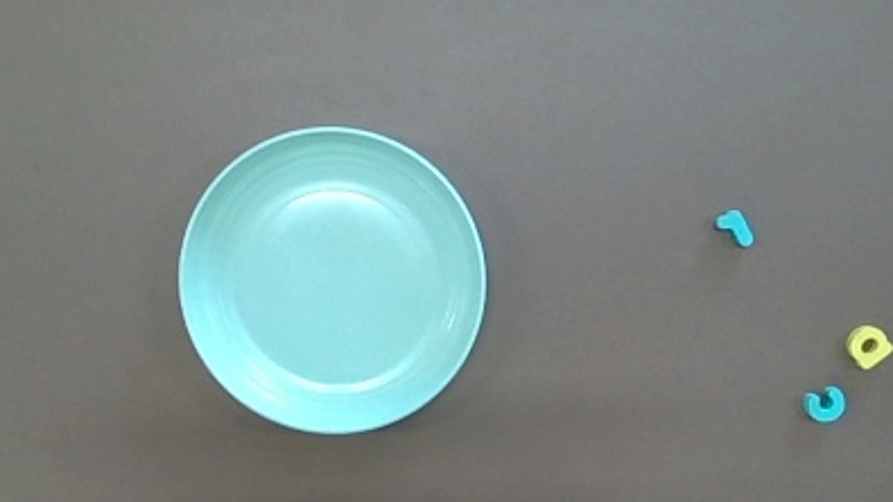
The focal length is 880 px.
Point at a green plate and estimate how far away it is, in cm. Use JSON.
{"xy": [331, 279], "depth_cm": 58.4}
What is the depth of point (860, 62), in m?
0.556
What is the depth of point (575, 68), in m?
0.561
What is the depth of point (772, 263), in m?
0.579
